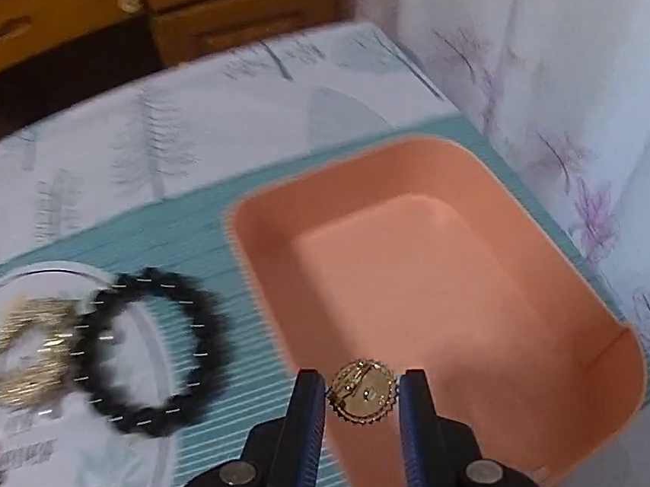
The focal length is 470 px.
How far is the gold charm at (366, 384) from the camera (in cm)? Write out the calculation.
True size: about 1.9 cm
Opposite edges: (348, 422), (378, 362)
Size in pixels = sqrt((378 - 348)^2 + (422 - 362)^2) = 67 px
Distance from the camera = focal length * true size / size in pixels = 470 * 1.9 / 67 = 13.3 cm
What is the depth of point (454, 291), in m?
0.243
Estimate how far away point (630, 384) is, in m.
0.170
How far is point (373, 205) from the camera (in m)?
0.271
